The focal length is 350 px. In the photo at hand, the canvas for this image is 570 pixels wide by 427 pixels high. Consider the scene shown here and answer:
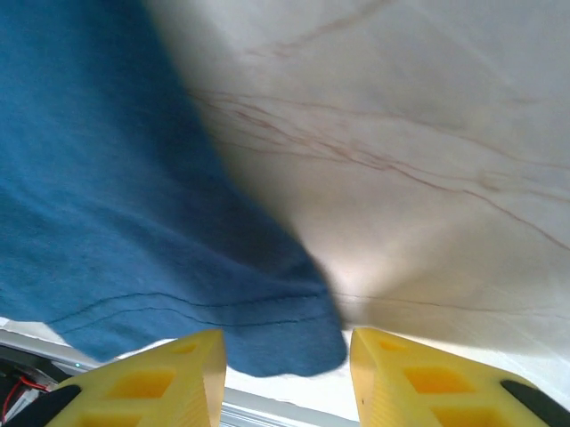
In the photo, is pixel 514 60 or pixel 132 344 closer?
pixel 514 60

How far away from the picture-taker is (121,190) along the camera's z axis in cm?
8.0

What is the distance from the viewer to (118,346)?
13.8 cm

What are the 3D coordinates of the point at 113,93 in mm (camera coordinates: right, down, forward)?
(-31, -22, 64)

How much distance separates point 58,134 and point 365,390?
88 millimetres

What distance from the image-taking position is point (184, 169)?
74 mm

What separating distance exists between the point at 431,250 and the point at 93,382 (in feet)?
0.228

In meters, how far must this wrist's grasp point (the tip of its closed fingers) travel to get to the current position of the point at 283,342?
0.013

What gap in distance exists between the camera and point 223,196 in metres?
0.077

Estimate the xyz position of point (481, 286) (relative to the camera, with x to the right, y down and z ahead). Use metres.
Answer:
(0.042, 0.015, 0.072)

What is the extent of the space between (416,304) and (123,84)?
79 mm

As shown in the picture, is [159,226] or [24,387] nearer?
[159,226]

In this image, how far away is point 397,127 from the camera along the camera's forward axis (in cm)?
5.5

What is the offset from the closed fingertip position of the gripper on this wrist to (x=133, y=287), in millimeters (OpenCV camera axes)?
(-50, -11, 22)

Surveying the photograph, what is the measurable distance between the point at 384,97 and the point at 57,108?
0.062 m

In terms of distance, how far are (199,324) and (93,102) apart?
74 mm

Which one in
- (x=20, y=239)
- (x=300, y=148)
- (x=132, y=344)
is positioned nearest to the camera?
(x=300, y=148)

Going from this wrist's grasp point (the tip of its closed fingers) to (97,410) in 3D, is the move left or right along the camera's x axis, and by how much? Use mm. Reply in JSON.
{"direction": "left", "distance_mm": 32}

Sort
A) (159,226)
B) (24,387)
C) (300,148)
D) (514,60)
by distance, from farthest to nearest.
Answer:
(24,387) → (159,226) → (300,148) → (514,60)

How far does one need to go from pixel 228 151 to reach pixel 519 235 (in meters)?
0.056

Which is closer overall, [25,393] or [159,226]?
[159,226]

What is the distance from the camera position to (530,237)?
60mm

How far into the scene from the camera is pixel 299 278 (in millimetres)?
88

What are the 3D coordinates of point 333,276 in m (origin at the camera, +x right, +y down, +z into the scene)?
(0.013, 0.015, 0.087)

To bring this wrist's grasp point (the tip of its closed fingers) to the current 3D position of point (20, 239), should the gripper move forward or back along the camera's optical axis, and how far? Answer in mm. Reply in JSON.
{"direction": "forward", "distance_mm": 18}

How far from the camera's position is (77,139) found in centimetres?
7.3

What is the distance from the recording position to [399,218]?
0.067 m
